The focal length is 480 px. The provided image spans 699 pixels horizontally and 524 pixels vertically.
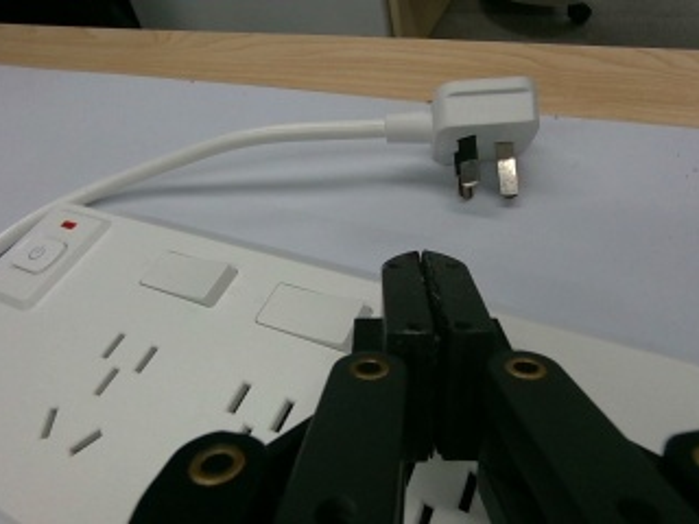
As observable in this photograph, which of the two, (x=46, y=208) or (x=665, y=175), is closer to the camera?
(x=665, y=175)

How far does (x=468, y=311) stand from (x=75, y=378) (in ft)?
0.355

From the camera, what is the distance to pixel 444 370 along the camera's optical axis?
76mm

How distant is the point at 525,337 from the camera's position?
10.9cm

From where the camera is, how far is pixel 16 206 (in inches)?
9.28

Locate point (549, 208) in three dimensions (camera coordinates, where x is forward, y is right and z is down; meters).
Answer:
(0.165, 0.072, -0.019)

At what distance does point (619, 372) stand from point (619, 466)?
2.27 inches

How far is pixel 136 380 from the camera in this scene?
0.125 meters

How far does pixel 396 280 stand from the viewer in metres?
0.095

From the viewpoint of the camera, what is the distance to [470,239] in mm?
164

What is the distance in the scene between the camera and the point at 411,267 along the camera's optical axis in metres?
0.102

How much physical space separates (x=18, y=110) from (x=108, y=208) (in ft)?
0.475

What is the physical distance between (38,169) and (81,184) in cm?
3.8

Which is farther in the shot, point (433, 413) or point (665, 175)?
point (665, 175)

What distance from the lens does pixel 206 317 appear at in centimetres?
13.4

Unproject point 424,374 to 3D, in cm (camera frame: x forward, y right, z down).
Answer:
(7.6, 1.2, 1.8)

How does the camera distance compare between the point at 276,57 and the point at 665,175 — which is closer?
the point at 665,175

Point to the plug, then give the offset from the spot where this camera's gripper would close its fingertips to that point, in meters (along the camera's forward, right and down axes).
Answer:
[486,121], offset (0.044, 0.030, -0.053)

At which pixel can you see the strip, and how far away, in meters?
(138, 361), 0.129 meters
